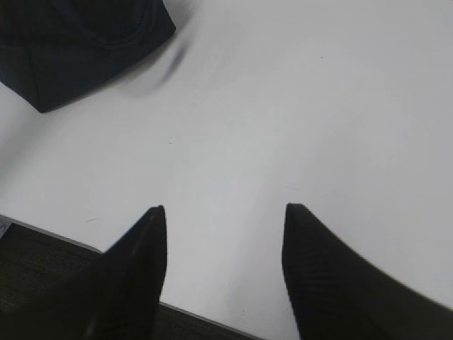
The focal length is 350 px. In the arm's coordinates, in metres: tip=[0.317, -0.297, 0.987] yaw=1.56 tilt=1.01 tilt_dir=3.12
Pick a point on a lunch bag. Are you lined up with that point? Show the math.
Lunch bag: at (71, 42)
Spot straight below the gripper: (214, 324)
Gap right in the image ≈ -0.161 m
Gap up in the image ≈ 0.275 m
Image right, in the arm's axes = (cos(yaw), sin(yaw)) = (cos(1.56), sin(1.56)) = (0.011, 1.000)
Image up, in the arm's axes = (-sin(yaw), cos(yaw)) = (-1.000, 0.011)
Move = gap right × image right + gap up × image up = -0.161 × (0.011, 1.000) + 0.275 × (-1.000, 0.011) = (-0.277, -0.158) m
New position = tip + move = (0.317, -0.297) + (-0.277, -0.158) = (0.040, -0.455) m
Distance to move = √((-0.277)² + (-0.158)²) = 0.319 m
Lined up (within 0.02 m)? 0.319 ≥ 0.02, so no
